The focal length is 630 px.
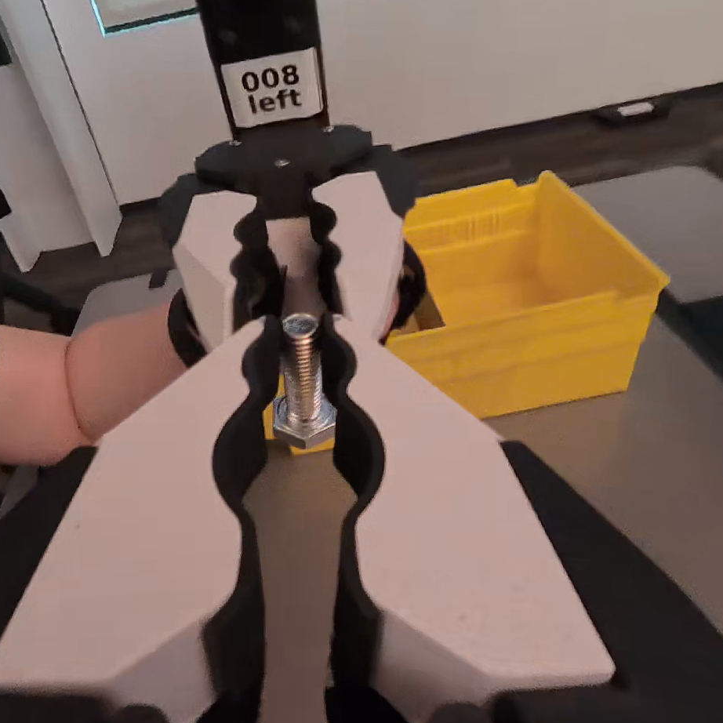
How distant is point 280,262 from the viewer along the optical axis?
0.246 metres

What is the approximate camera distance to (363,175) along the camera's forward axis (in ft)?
0.771

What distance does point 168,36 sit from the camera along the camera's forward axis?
2549 mm

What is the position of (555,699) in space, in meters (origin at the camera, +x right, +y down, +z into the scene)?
(0.018, 0.033, 0.064)

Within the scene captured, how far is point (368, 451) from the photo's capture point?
9.8 centimetres

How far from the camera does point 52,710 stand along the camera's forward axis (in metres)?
0.058

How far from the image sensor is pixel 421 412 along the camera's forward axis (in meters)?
0.103

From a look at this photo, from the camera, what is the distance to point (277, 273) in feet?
0.799

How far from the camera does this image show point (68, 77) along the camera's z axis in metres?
2.507

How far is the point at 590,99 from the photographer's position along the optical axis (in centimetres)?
300.7
